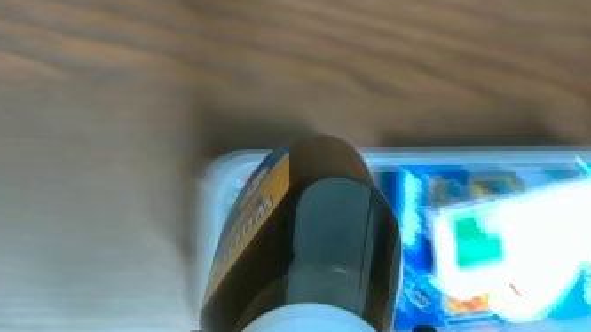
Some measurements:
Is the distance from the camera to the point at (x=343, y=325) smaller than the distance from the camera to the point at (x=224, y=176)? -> Yep.
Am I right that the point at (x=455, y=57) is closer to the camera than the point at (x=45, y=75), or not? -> Nope.
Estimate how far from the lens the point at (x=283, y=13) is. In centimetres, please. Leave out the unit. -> 33.9
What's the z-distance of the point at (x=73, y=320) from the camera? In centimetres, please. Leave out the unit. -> 31.6
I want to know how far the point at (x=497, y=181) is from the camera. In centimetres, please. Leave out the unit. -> 36.7
